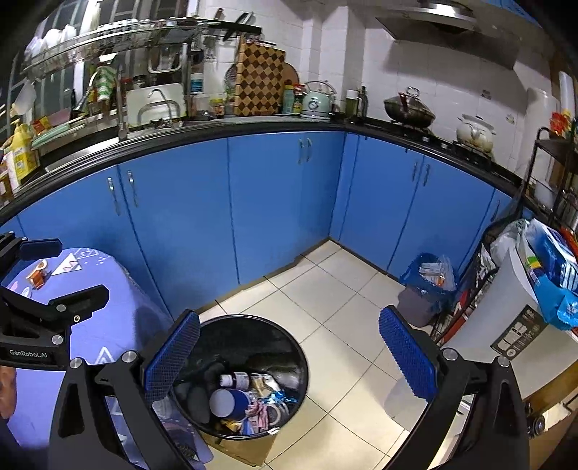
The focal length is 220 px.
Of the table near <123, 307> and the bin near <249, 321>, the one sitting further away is the bin.
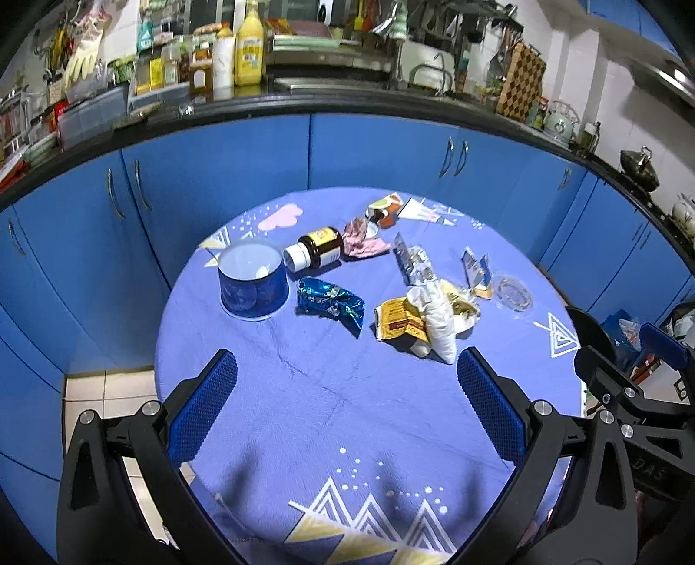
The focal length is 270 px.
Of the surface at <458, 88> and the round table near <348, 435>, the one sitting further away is the surface at <458, 88>.
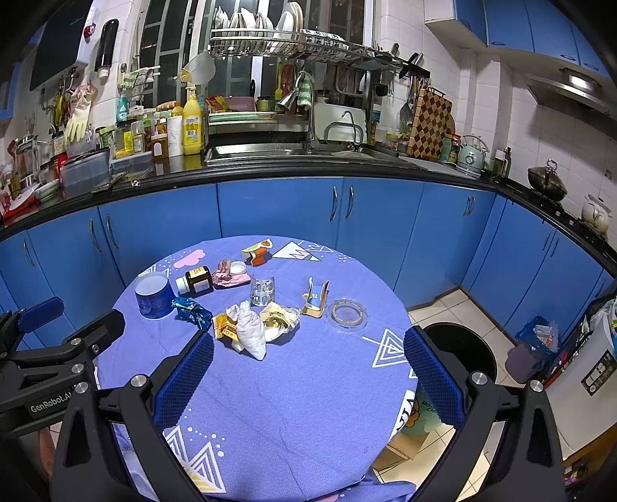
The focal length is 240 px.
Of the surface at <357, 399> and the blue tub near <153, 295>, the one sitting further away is the blue tub near <153, 295>.
